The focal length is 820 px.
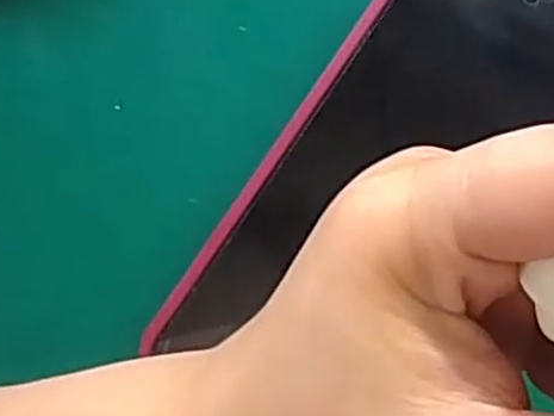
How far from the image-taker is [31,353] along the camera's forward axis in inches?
10.66

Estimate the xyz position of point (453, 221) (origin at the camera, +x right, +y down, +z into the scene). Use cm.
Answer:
(2.9, 0.2, 13.1)

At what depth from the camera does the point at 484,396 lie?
0.145m

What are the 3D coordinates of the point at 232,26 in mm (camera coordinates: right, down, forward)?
(-14, -59, 266)

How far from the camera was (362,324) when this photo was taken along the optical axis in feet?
0.468

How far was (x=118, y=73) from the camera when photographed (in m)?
0.271

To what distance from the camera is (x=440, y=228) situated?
0.133 meters

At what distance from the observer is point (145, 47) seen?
0.888 feet

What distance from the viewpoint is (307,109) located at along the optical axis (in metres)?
0.246

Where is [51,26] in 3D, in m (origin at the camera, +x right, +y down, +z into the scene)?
(-0.073, -0.060, 0.274)

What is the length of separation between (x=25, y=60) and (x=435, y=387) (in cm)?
18.7

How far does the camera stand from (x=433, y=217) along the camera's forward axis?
0.133 metres

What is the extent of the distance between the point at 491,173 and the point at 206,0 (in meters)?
0.165

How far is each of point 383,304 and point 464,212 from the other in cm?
2.3

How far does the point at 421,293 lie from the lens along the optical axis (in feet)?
0.456
